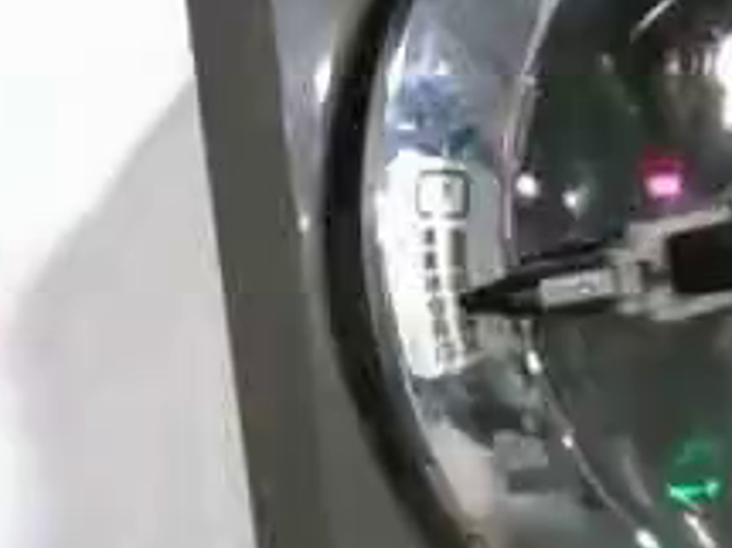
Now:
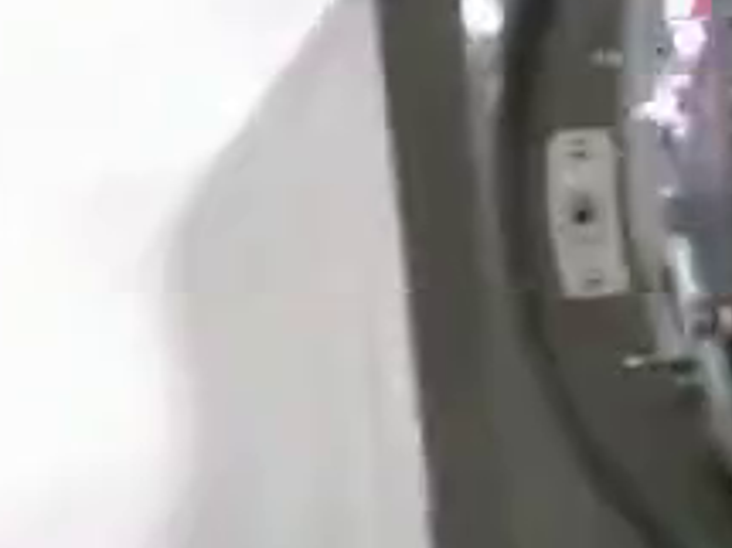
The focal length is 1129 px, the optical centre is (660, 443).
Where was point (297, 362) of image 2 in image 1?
[150, 441]
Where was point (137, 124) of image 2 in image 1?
out of view
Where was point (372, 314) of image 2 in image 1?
[228, 391]
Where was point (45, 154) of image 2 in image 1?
out of view
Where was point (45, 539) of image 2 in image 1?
out of view
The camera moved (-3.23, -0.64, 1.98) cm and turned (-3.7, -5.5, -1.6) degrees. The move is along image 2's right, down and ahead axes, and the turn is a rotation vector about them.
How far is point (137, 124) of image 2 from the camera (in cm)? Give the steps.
Same point in image 1: out of view, so can't triangulate
Estimated depth ≈ 117.8 cm
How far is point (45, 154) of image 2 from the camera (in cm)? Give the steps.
Same point in image 1: out of view, so can't triangulate
Estimated depth ≈ 116.4 cm
